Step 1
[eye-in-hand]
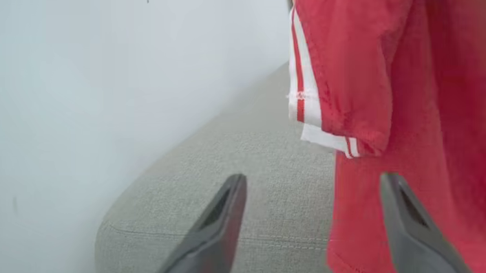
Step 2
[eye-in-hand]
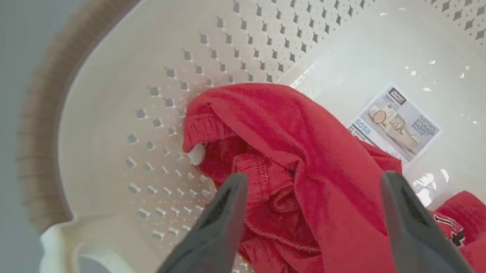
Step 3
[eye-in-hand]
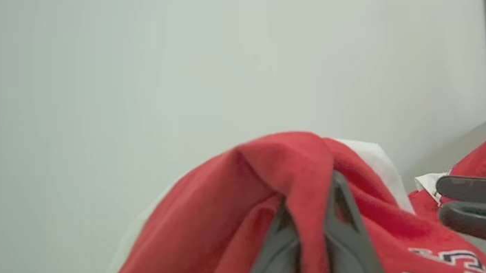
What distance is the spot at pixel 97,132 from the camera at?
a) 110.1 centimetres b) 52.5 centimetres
b

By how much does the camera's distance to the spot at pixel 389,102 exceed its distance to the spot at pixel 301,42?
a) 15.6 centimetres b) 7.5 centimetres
a

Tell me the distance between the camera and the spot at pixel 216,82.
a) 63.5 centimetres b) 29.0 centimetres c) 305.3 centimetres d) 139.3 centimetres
a

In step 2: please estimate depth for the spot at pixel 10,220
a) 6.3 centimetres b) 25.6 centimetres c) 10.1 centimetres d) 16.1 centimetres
b

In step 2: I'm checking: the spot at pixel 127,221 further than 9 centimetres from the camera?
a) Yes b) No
a

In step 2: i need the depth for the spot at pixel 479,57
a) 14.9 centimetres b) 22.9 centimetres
b

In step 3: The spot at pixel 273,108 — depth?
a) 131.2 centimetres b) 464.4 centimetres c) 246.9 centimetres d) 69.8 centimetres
d

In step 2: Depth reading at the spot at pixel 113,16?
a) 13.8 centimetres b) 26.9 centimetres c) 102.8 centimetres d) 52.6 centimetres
a

